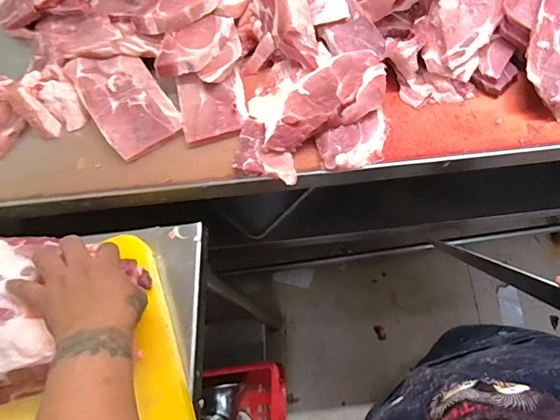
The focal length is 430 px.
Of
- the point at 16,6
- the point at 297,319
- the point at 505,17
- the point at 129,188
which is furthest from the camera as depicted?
the point at 297,319

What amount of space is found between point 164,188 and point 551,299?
0.587 m

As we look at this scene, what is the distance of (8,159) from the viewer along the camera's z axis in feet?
2.472

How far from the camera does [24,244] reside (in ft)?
2.075

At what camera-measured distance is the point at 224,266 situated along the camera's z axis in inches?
49.56

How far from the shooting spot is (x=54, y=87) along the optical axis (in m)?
0.733

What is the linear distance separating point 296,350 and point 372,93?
2.960ft

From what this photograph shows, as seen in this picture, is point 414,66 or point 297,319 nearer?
point 414,66

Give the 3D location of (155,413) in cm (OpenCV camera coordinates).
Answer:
(-13.3, 23.0, 55.8)

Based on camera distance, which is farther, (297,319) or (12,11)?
(297,319)

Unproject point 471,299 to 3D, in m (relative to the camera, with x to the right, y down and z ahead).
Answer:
(0.603, 0.283, 1.286)

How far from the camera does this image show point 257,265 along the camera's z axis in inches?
50.61

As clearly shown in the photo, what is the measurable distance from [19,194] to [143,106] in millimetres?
220

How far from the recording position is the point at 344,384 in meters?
1.298

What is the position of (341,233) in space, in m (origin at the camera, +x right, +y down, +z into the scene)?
(0.194, 0.069, 1.295)

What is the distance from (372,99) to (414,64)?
3.43 inches

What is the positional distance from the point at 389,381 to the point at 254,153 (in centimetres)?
95.8

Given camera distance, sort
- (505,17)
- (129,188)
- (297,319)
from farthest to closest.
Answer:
1. (297,319)
2. (129,188)
3. (505,17)

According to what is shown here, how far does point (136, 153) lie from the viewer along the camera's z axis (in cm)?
69.1

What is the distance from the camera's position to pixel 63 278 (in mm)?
537

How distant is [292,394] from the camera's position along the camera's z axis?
4.245 feet

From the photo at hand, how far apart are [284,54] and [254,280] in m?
0.746

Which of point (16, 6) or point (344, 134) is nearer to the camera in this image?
point (344, 134)
